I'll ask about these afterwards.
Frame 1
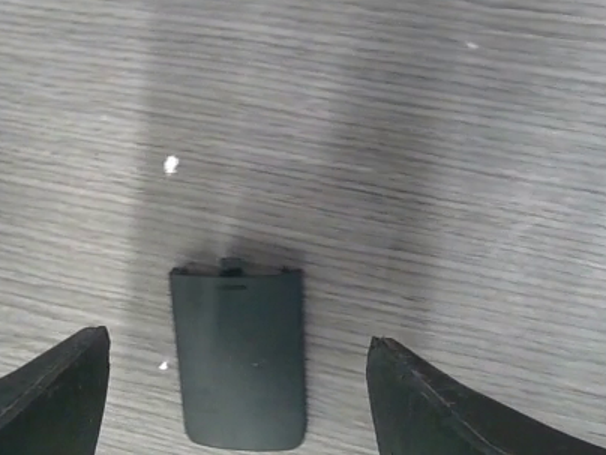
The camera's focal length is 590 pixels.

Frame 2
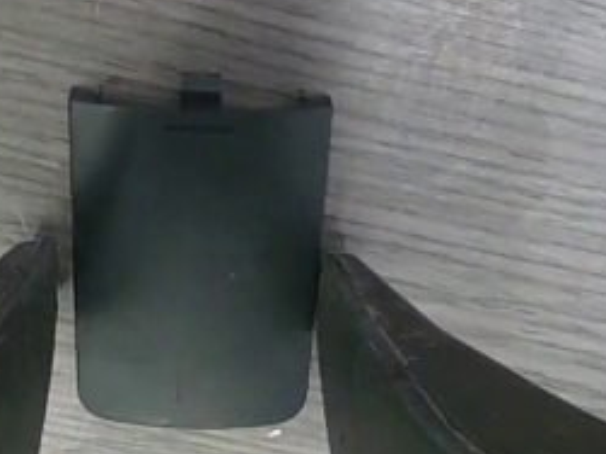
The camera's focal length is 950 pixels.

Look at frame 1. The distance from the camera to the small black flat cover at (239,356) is 0.171 meters.
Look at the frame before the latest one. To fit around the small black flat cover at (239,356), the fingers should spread 0.039 meters.
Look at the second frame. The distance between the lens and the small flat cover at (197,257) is 0.142 meters.
